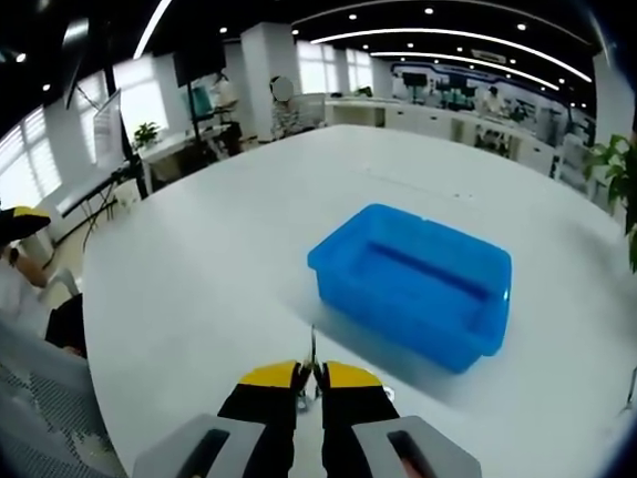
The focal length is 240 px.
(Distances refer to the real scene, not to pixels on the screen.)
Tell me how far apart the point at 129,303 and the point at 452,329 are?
34.7 cm

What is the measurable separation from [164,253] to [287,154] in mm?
465

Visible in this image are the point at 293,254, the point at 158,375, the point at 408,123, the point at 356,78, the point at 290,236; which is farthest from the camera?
the point at 356,78

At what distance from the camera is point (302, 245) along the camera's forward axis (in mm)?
293

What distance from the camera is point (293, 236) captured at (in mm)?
311

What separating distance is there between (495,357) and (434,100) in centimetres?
578.1

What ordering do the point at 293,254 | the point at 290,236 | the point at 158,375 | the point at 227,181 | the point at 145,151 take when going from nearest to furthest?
the point at 158,375
the point at 293,254
the point at 290,236
the point at 227,181
the point at 145,151

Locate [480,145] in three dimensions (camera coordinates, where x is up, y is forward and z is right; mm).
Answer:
(1766, 3364, 3029)

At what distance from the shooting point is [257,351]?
178 millimetres

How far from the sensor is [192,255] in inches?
11.60

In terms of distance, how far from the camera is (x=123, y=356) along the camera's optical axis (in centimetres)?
15.9

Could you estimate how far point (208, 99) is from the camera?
4.426 feet

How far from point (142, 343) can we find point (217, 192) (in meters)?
0.367

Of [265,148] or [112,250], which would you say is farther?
[265,148]

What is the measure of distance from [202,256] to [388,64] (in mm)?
7222

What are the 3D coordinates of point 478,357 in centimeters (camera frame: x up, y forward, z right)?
(-8.3, 12.3, 11.6)

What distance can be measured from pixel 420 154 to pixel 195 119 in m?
1.583

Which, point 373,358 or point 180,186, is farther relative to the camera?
point 180,186

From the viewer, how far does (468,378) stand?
13.6cm

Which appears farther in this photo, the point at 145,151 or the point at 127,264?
the point at 145,151

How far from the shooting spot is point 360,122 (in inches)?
128.09

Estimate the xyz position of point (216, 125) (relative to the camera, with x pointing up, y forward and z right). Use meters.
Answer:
(1.175, 2.044, -1.028)

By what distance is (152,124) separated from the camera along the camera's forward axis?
83.86 inches
